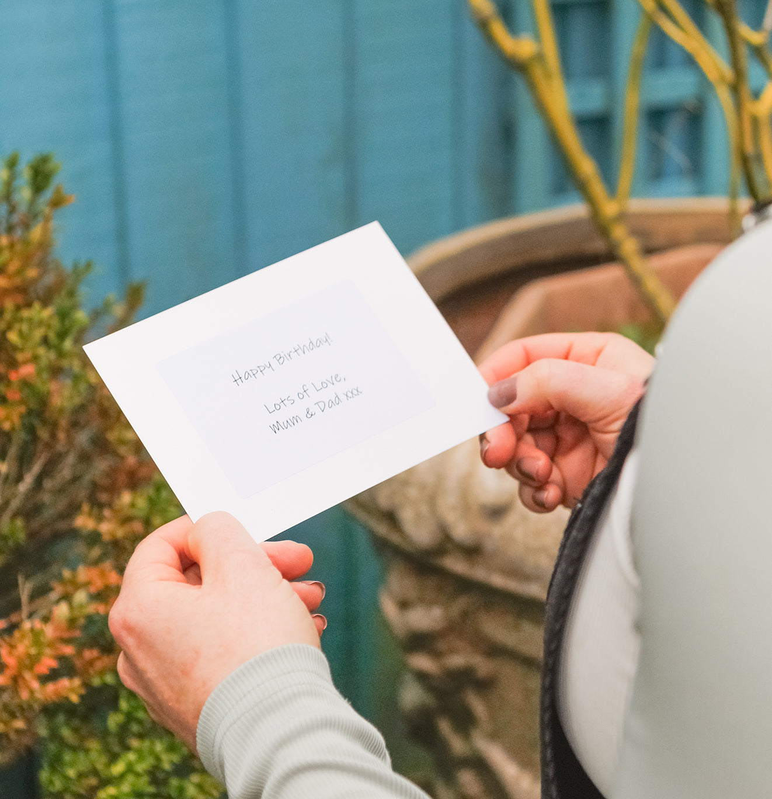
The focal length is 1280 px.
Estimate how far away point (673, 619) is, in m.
0.453
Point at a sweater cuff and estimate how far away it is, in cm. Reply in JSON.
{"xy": [255, 694], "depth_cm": 51.5}
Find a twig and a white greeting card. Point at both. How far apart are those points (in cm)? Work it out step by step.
Twig: at (632, 111), depth ≈ 106.3 cm
White greeting card: at (296, 385), depth ≈ 62.8 cm
Offset in the image plane ≈ 34.0 cm
Depth offset = 106.3 - 62.8 = 43.5 cm
Distance = sqrt(offset in the image plane^2 + depth offset^2) = sqrt(34.0^2 + 43.5^2) = 55.2 cm
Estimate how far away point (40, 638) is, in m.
0.773
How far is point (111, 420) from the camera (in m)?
0.862
